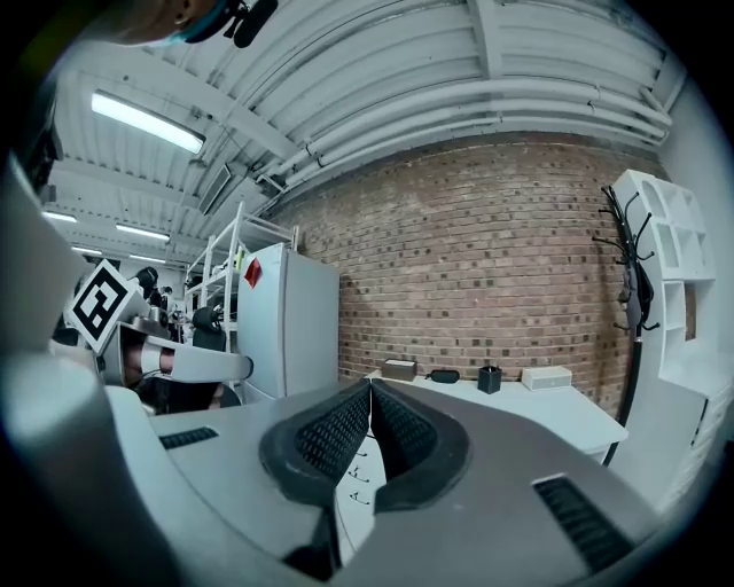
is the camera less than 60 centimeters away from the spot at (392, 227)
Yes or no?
no
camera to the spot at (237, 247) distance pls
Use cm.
124 centimeters
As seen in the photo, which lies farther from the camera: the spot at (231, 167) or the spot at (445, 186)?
the spot at (231, 167)
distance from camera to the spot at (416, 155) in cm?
121 centimeters
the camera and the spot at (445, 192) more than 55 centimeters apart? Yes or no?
yes
